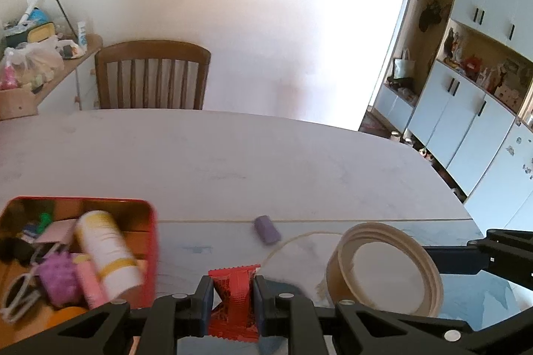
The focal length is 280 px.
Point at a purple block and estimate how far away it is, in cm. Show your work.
Location: (267, 230)
Opposite edges: (257, 217), (275, 243)
Apparent size = √((275 − 257)² + (243 − 217)²) = 32 px
Physical size ≈ 3.9 cm
Depth = focal length × physical size ÷ apparent size = 280 × 3.9 ÷ 32 = 34.1 cm
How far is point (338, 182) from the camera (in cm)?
45.3
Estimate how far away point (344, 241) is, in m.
0.144
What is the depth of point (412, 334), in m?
0.063
